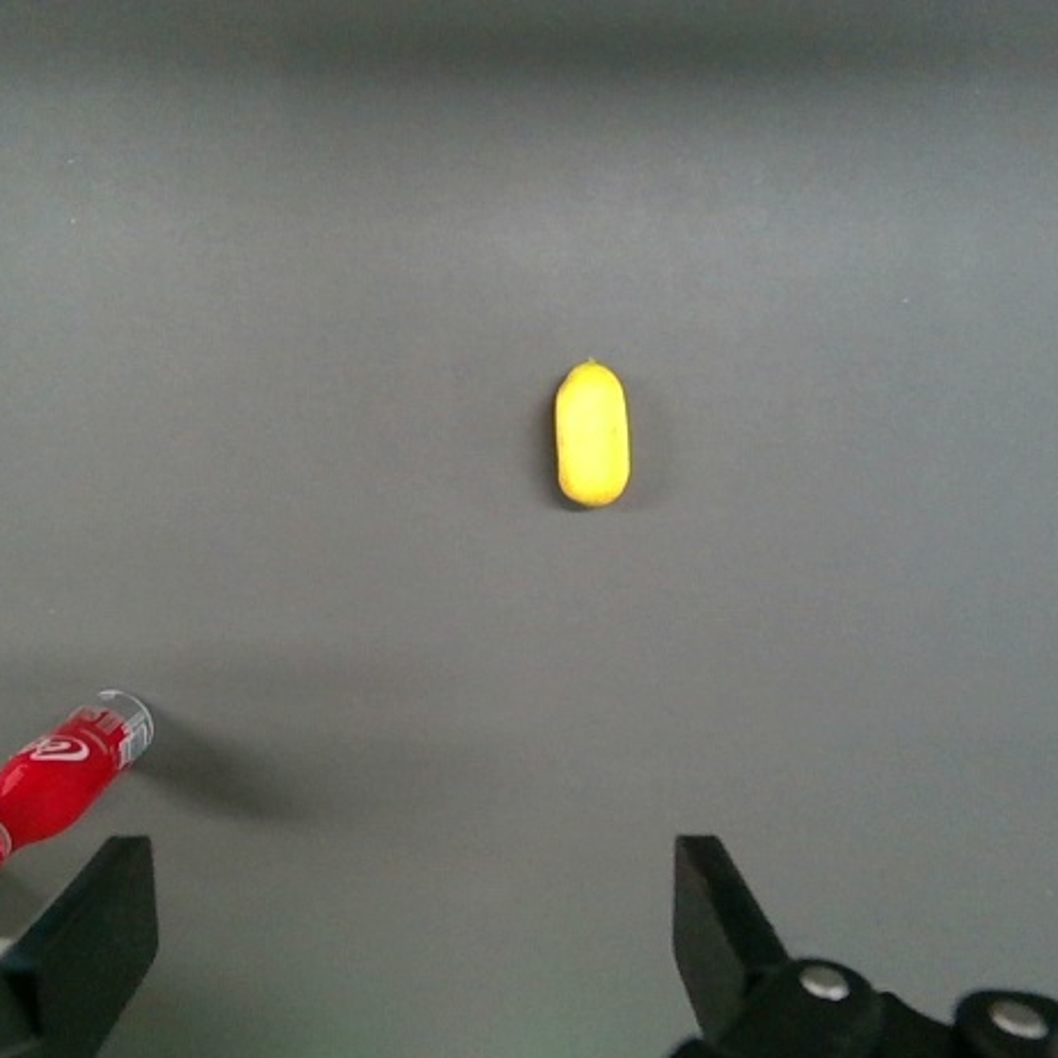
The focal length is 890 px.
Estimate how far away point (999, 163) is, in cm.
54.0
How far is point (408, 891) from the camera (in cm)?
64.3
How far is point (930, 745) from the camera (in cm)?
61.4
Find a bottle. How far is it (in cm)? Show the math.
Position in the image: (49, 784)
Edge pixels: (11, 758), (74, 821)
Span in pixels = √((74 - 11)² + (821 - 758)²) = 89 px
Real span ≈ 5.2 cm
Depth = focal length × real span / span in pixels = 890 × 5.2 / 89 = 52.0 cm
